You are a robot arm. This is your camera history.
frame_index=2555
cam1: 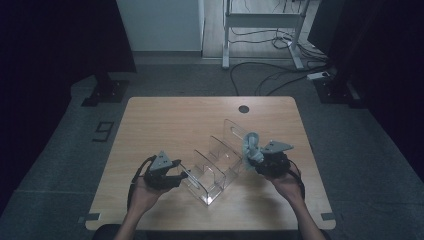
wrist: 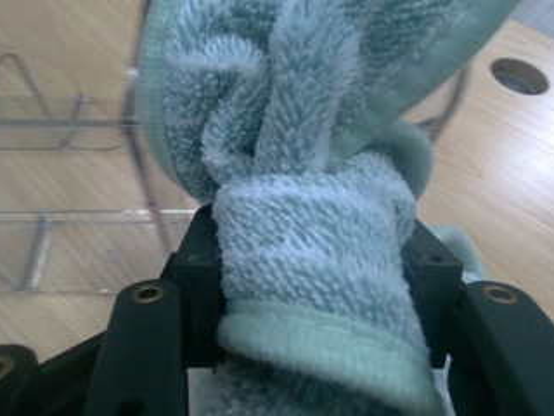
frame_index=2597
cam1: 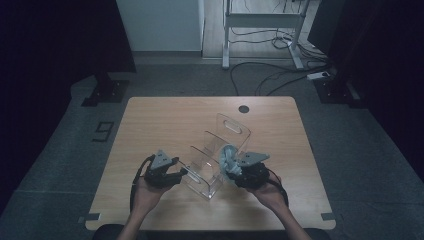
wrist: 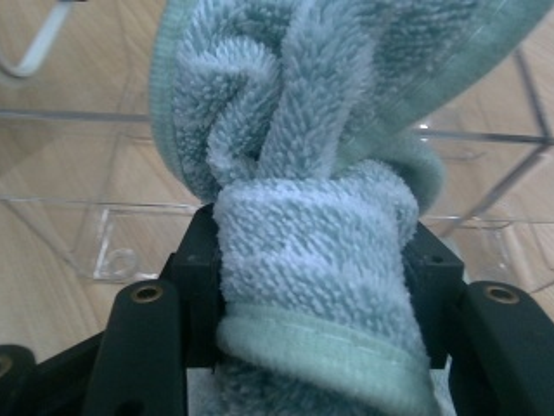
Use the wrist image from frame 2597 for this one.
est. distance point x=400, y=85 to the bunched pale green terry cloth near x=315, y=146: 1.9 cm
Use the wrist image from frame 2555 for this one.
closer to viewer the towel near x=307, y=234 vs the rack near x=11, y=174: The towel
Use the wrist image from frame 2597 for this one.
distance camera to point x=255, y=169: 8.2 cm
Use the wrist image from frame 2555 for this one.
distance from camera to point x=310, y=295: 6.7 cm
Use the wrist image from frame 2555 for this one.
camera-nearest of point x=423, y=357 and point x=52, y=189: Point x=423, y=357
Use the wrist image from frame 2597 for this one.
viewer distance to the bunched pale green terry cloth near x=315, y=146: 7.5 cm
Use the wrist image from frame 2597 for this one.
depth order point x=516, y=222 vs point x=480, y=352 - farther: Point x=516, y=222
